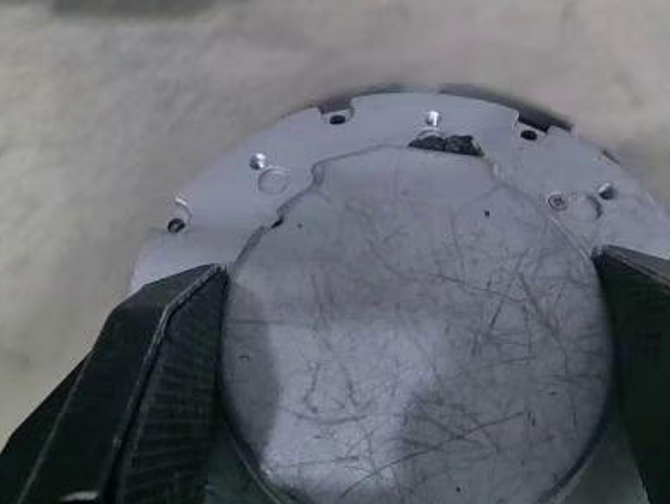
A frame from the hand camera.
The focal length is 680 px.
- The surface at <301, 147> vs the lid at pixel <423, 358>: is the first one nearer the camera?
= No
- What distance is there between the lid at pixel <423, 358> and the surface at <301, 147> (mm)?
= 48
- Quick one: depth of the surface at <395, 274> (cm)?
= 10.3
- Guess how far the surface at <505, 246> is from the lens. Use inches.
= 4.1
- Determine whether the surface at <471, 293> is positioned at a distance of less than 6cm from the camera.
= No
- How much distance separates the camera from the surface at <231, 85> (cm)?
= 17.4
